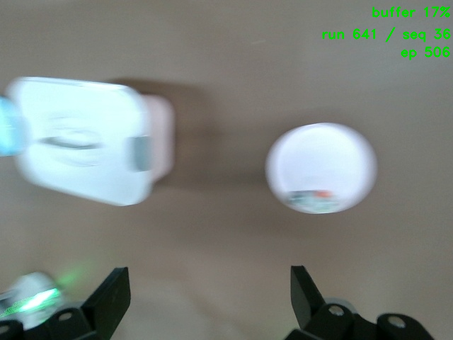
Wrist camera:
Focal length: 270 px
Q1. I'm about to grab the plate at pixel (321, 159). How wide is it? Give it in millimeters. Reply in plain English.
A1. Looks like 215 mm.

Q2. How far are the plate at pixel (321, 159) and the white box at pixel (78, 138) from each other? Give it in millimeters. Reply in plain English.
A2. Approximately 489 mm.

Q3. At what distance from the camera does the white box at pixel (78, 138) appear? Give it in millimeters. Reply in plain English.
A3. Around 549 mm.

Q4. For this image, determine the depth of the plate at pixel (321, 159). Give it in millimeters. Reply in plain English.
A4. It's 541 mm away.

